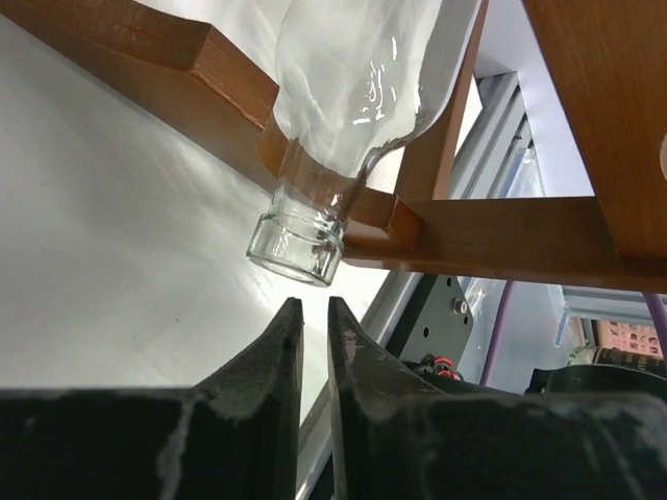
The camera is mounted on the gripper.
Question: So how far away from us is pixel (x=448, y=210) in this picture? Give it in centimeters.
Answer: About 18.8 cm.

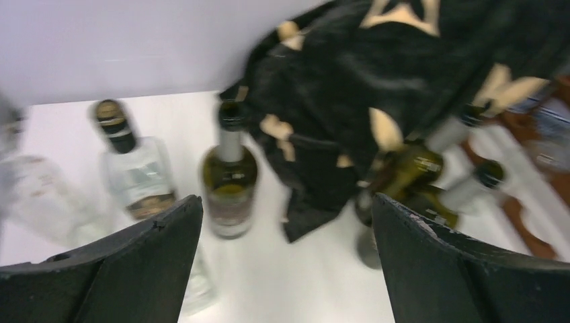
Question: So how far away from us is pixel (x=9, y=187) in this picture? Give it in centimeters.
Answer: About 28.2 cm.

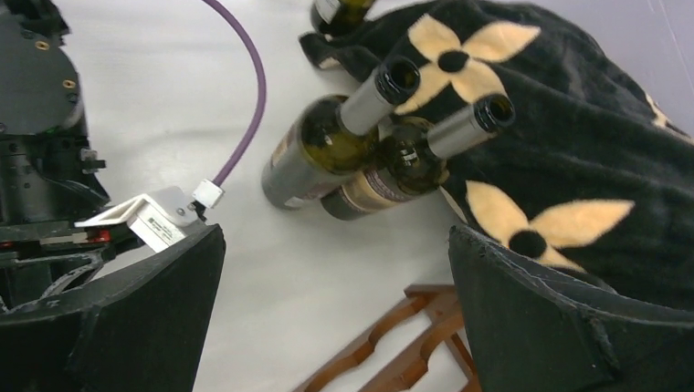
Question: So how far away from us is pixel (x=241, y=311) in this picture? Give it in centimeters.
Answer: About 45.3 cm.

